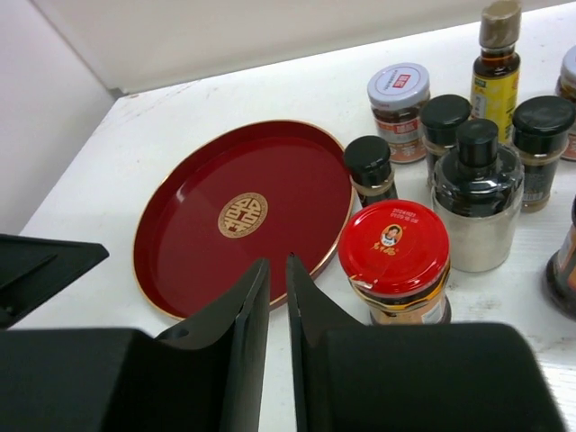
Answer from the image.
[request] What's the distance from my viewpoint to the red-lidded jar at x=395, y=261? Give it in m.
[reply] Close to 0.207 m.
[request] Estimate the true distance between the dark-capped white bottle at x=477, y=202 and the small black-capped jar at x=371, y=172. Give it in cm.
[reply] They're about 8.7 cm apart.
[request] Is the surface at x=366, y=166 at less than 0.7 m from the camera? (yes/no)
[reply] yes
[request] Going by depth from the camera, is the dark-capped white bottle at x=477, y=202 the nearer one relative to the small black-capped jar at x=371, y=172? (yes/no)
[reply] yes
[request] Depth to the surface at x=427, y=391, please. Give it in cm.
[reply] 3.0 cm.
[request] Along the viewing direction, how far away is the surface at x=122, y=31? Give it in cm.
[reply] Roughly 72.7 cm from the viewpoint.
